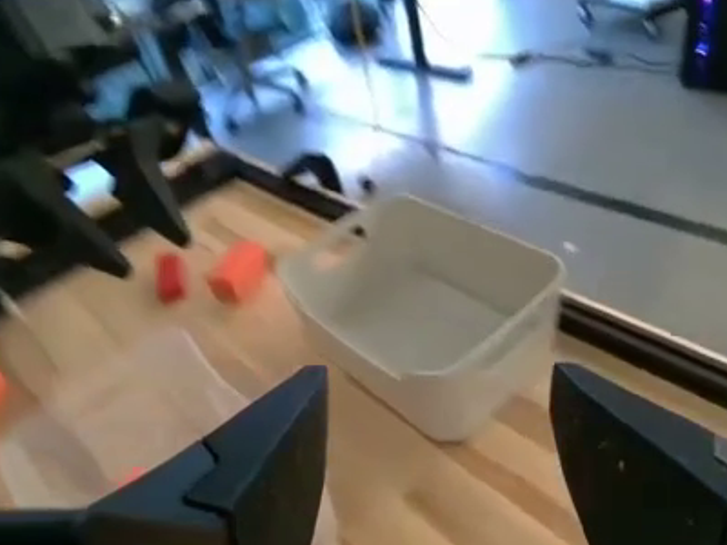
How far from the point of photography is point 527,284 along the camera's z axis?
438 millimetres

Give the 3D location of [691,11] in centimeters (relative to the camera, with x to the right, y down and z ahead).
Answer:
(138.8, -110.3, 244.2)

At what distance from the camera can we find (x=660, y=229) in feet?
6.121

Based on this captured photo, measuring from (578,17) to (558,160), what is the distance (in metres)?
1.650

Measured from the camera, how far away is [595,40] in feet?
10.500

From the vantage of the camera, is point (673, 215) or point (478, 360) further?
point (673, 215)

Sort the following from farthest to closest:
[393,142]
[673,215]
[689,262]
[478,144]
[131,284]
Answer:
[393,142] > [478,144] > [673,215] > [689,262] > [131,284]

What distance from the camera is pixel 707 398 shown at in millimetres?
387

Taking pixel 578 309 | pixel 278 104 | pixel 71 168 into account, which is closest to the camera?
pixel 71 168

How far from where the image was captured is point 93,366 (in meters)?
0.556

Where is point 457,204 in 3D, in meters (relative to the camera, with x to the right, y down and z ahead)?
(0.364, -0.262, 2.277)

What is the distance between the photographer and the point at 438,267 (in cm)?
52.9

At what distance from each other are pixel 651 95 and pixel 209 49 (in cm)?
224.5

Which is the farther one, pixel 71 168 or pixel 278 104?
pixel 278 104

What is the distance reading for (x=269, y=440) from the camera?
7.5 cm

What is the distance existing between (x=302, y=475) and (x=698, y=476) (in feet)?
0.169

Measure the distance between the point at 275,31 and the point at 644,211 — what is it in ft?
7.961

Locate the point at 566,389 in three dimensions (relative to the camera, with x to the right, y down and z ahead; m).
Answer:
(0.034, 0.020, 0.096)

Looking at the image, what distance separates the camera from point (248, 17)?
3.346 metres

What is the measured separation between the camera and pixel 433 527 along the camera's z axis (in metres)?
0.359

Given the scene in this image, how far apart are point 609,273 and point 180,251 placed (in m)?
1.435

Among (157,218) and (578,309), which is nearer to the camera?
(157,218)

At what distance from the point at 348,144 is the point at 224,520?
2876 mm
